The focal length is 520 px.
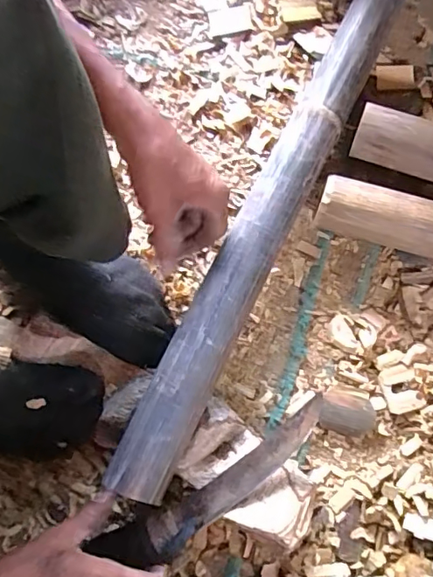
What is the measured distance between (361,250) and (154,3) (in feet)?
1.296

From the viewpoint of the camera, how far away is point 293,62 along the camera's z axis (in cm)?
60.7

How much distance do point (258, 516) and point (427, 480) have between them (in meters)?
0.181

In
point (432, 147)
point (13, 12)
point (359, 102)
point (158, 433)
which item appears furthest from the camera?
point (359, 102)

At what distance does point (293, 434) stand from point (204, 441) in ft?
0.277

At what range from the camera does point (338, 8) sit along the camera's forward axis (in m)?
0.614

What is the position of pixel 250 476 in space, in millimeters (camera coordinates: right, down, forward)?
(33, 172, 488)

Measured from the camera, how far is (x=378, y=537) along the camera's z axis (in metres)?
0.524

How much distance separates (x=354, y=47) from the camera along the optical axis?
54.0 cm

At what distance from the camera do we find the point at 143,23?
2.081 ft

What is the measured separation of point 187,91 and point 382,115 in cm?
22.9

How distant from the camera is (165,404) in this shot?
1.548ft

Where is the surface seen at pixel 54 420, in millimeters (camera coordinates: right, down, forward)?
(-152, 125, 524)

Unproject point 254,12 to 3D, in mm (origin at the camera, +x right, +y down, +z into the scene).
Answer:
(47, -335, 618)

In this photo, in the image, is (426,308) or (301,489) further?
(426,308)

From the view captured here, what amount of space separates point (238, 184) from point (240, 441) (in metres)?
0.281

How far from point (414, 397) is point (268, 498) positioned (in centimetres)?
18.8

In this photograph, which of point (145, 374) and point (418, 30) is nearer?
point (145, 374)

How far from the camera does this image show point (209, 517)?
0.498m

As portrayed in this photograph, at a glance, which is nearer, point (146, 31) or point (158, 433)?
point (158, 433)

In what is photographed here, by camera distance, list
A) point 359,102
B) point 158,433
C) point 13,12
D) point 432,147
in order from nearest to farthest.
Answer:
1. point 13,12
2. point 158,433
3. point 432,147
4. point 359,102

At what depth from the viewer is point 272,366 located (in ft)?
1.848

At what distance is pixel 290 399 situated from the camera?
55.2 cm
